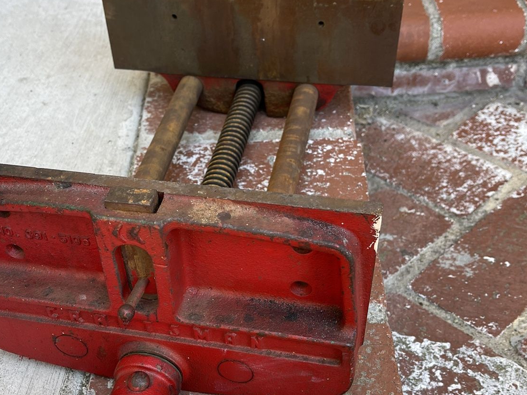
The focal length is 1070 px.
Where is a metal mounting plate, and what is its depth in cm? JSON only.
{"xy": [255, 15], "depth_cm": 85.6}
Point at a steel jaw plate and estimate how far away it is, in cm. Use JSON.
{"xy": [201, 283], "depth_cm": 69.1}
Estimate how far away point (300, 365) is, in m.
0.68
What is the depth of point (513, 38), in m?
0.98
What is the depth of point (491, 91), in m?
1.01
